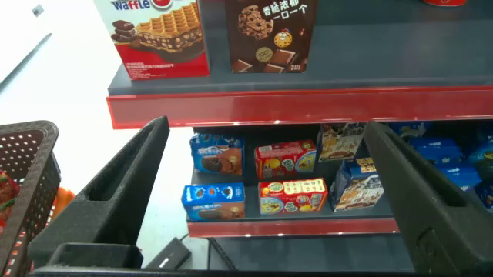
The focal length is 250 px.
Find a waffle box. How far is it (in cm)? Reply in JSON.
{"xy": [158, 35], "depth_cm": 26.4}
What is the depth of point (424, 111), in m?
0.297
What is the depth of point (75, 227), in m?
0.069
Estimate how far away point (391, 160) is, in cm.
10.2
